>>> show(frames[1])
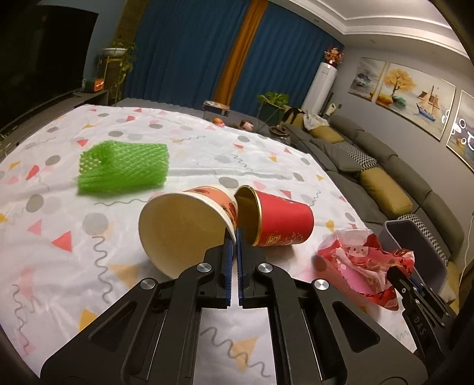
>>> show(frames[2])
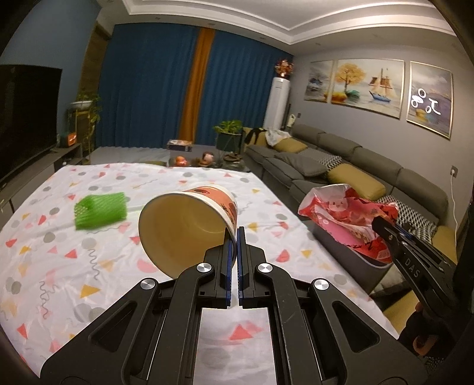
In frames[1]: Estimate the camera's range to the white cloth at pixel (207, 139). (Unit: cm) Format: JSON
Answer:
{"answer_cm": 39.4}
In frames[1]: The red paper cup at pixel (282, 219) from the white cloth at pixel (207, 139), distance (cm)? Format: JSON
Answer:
{"answer_cm": 28.6}
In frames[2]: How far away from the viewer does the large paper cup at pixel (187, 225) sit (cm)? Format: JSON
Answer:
{"answer_cm": 15.4}
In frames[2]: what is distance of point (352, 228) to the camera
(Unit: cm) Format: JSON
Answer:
{"answer_cm": 17.1}
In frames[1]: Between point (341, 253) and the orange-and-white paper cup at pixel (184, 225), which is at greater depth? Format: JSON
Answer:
{"answer": "point (341, 253)"}
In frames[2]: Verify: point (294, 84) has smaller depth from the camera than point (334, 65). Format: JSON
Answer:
{"answer": false}
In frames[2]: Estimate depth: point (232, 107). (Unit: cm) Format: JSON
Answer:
{"answer_cm": 320.0}
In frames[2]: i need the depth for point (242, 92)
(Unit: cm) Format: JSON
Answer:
{"answer_cm": 312.3}
